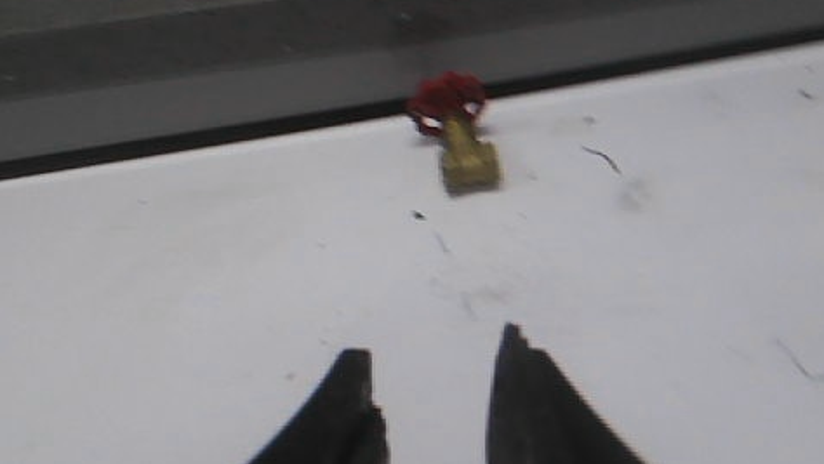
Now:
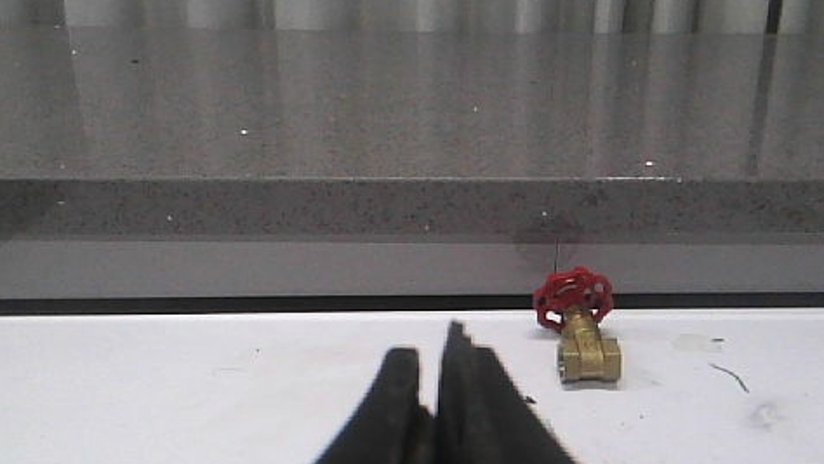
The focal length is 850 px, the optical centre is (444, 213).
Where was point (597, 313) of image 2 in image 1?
[471, 113]
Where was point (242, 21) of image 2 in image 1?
out of view
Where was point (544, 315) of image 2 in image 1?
[421, 122]
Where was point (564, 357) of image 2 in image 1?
[445, 168]
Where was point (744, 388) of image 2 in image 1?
[616, 169]
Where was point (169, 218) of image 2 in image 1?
[6, 78]
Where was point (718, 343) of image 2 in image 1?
[589, 123]
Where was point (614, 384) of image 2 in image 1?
[495, 187]
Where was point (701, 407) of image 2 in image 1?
[574, 194]
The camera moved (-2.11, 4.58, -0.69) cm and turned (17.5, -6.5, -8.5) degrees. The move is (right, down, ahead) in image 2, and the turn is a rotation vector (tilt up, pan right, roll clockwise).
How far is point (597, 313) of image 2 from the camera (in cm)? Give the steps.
Same point in image 1: (471, 113)
Lens distortion: small
Corrected for the turn = (471, 113) rotated by (-17.5, 6.5, 8.5) degrees = (565, 387)
Parallax in y = 387 - 313 = 74 px
Pixels from centre = 387 - 213 = 174 px
Depth = (focal length * move down - pixels from centre * move ahead) / parallax = (850 * 4.58 - 174 * (-0.69)) / 74 = (3893 - (-120.06)) / 74 = 4013.06 / 74 = 54.2 cm
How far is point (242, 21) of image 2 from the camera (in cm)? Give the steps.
Same point in image 1: out of view, so can't triangulate
Depth by eye ~ 118.0 cm
